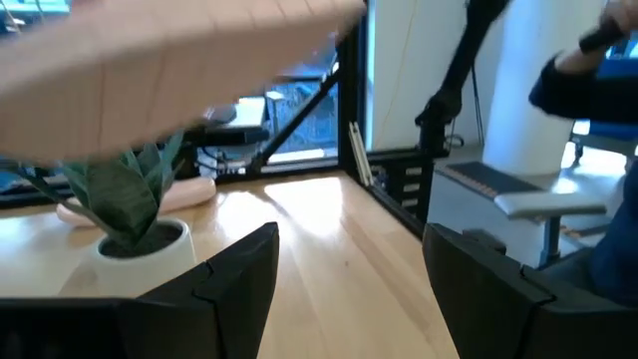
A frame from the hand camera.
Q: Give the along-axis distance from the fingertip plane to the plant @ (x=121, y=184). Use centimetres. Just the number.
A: 16.9
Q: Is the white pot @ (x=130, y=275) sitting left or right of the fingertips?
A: left
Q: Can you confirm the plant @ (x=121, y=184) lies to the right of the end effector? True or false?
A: false
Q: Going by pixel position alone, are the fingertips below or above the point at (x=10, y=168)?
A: below
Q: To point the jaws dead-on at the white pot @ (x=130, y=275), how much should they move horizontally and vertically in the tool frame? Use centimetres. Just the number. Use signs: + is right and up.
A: -20.4, -14.3
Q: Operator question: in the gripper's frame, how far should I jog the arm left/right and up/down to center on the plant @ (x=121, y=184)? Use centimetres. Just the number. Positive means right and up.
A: -18.9, -4.3
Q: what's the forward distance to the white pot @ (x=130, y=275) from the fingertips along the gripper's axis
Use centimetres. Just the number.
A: 17.4
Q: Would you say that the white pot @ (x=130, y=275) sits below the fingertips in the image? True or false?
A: true
